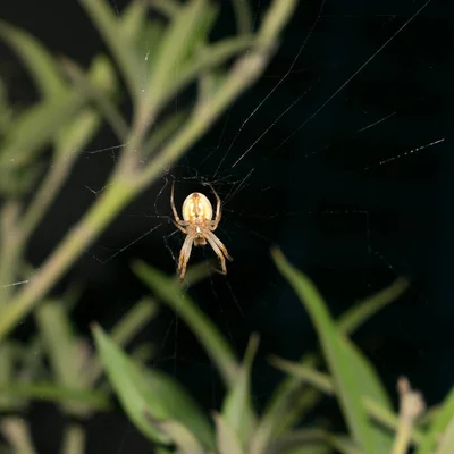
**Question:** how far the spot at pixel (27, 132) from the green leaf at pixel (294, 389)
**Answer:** Roughly 3.3 inches

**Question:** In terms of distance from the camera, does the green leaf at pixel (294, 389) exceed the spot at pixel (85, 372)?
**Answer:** No

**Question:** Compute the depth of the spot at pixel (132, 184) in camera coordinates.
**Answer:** Roughly 10.9 inches

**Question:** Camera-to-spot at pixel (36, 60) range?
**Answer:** Roughly 11.7 inches

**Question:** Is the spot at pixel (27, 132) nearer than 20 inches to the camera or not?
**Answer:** Yes

